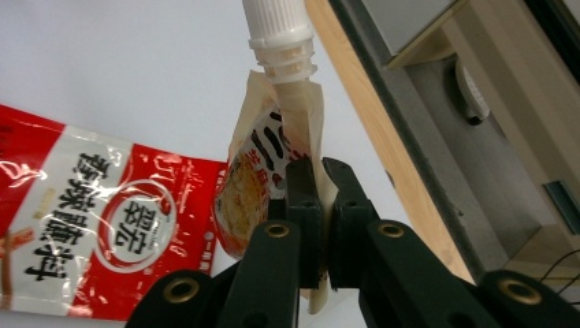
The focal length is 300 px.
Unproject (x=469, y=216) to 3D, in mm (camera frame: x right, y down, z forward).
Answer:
(869, 256, 1422)

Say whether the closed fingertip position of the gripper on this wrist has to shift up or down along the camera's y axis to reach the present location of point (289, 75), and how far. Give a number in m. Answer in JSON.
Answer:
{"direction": "up", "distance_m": 0.032}

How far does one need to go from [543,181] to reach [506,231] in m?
0.470

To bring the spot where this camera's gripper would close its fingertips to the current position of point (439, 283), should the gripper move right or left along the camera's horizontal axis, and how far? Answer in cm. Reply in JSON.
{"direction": "right", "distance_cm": 1.8}

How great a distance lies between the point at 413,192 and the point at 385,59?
48.45 inches

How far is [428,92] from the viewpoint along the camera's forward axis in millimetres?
1625

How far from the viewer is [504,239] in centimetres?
147.1

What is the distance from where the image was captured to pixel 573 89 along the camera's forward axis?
100.6cm

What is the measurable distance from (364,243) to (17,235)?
27.5cm

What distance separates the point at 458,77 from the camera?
1674 mm

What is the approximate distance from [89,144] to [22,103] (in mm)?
68

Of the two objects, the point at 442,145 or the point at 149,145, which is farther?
the point at 442,145

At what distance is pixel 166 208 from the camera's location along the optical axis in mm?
286

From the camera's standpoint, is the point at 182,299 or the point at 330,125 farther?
the point at 330,125

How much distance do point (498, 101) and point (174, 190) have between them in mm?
1345

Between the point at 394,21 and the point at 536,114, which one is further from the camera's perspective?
the point at 394,21

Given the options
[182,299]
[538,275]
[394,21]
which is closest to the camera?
[182,299]

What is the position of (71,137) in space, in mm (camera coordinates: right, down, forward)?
(-201, -24, 272)

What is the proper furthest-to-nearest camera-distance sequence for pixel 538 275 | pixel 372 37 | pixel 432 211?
pixel 372 37
pixel 538 275
pixel 432 211

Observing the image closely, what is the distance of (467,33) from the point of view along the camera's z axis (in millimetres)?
1216

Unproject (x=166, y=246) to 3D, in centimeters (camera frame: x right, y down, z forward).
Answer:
(-11.3, 7.6, 27.2)

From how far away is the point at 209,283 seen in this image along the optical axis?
0.057m

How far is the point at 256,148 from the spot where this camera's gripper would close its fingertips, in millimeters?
37

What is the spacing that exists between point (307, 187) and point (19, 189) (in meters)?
0.265

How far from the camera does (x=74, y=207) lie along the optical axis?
254mm

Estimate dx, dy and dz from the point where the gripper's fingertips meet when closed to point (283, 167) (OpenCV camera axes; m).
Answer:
(-0.011, -0.005, 0.010)

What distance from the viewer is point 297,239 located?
6.7 cm
